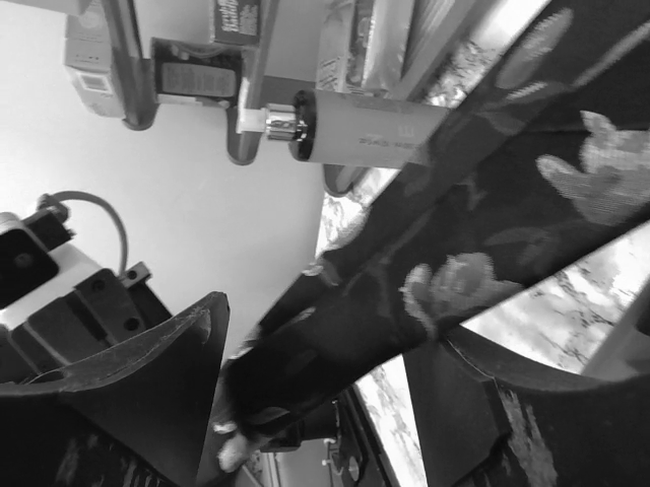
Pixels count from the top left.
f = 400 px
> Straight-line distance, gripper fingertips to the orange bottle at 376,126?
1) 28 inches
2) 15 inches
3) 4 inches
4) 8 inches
4
